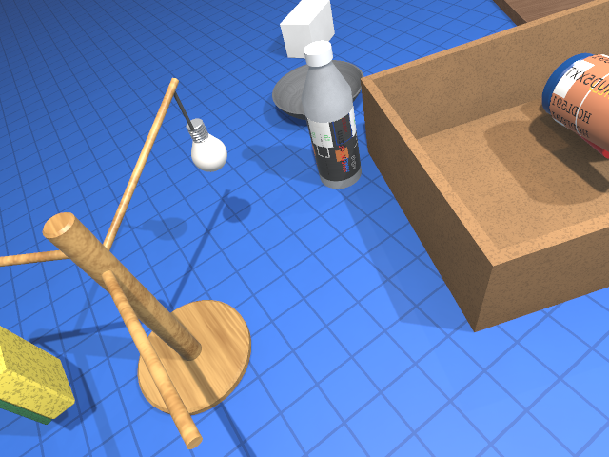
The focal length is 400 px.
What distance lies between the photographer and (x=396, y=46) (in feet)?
2.497

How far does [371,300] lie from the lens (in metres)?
0.443

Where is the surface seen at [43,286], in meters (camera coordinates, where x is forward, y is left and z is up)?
(0.557, 0.361, -0.079)

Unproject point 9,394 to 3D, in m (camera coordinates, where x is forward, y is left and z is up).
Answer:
(0.325, 0.237, -0.133)

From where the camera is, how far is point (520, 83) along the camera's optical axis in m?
0.558

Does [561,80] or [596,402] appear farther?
[561,80]

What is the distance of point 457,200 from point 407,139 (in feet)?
0.312

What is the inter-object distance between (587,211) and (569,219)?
0.90 inches

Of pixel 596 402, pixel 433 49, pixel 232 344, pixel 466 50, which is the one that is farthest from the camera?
pixel 433 49

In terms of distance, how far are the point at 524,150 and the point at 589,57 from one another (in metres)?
0.131

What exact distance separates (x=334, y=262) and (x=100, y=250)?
10.53 inches

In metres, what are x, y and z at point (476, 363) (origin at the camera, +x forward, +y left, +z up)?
(0.381, -0.162, -0.127)

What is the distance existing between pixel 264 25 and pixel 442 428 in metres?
0.895

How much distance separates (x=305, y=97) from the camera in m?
0.467

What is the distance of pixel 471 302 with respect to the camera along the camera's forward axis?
0.379m

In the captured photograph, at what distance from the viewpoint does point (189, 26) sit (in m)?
1.019

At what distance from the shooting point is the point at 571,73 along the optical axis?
42.6cm

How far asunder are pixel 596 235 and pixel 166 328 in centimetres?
37.0

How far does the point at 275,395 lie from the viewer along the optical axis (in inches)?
15.74

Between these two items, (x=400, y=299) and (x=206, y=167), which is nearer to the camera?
(x=206, y=167)

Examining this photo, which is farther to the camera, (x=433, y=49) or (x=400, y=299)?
(x=433, y=49)

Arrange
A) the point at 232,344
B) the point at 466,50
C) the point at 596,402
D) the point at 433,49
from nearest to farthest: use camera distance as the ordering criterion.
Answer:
the point at 596,402 < the point at 232,344 < the point at 466,50 < the point at 433,49

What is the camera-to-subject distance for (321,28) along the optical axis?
2.564ft
